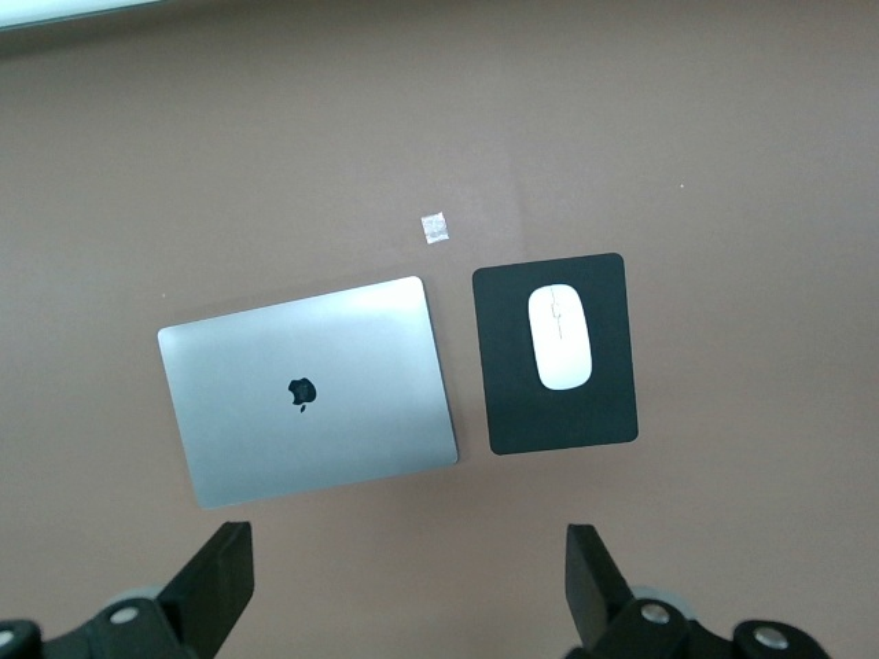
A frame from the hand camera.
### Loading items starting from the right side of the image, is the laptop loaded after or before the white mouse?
after

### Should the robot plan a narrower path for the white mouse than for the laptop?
yes

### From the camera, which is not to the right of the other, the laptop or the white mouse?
the laptop

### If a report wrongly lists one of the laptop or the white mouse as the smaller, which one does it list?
the laptop

